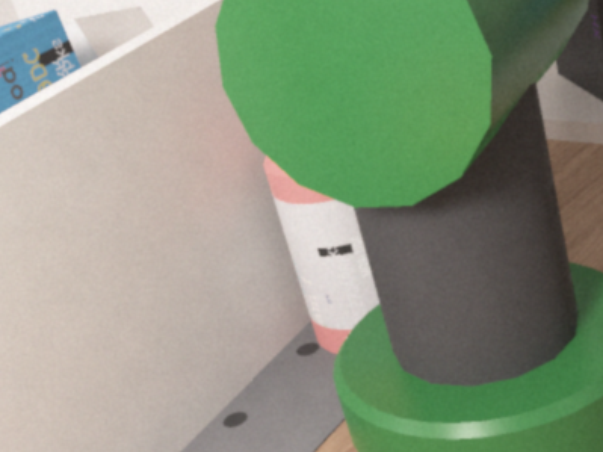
range to the spot at pixel <141, 294>	458 mm
spatial distance the spot at pixel <239, 41> to the spot at pixel <82, 49>	244 mm
camera distance difference the spot at pixel <82, 49> vs the spot at pixel <461, 410>	187 mm
depth to the spot at pixel <239, 41>	358 mm
Distance (the spot at pixel <596, 301>, the spot at pixel <192, 47>)	204 mm
